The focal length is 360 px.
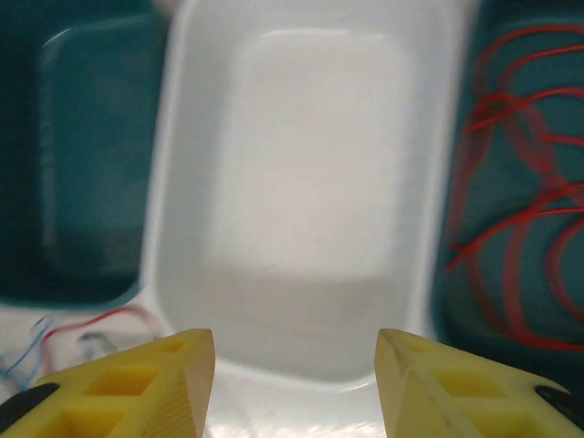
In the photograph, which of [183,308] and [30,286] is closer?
[183,308]

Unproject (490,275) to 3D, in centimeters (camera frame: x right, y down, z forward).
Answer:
(13.3, 3.7, 23.6)

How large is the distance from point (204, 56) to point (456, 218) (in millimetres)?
200

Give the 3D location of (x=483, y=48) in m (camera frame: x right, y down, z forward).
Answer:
(0.128, -0.113, 0.235)

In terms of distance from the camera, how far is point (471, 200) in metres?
0.239

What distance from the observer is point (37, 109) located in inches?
12.31

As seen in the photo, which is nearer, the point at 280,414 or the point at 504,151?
the point at 504,151

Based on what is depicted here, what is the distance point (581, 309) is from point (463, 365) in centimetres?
21.5

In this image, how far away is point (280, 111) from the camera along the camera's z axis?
26.7cm

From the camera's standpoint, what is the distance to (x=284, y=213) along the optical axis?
267mm

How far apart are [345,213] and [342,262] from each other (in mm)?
36

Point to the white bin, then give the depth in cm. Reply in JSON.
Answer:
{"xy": [310, 164], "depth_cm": 26.3}

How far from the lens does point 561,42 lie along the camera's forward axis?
8.93 inches

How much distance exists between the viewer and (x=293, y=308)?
0.874 feet

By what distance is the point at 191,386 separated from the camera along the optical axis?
0.250 feet

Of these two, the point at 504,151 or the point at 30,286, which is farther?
the point at 30,286

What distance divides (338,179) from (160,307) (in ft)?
0.486

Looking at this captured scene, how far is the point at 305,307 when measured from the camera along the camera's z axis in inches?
10.41
